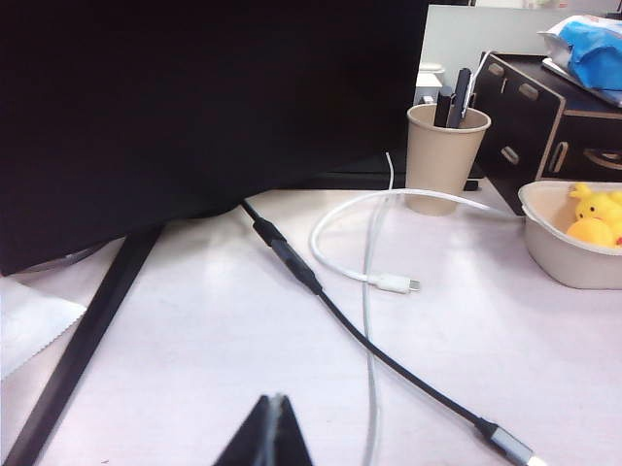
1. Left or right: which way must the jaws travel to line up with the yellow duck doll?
Right
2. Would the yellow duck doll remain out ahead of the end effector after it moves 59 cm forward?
Nope
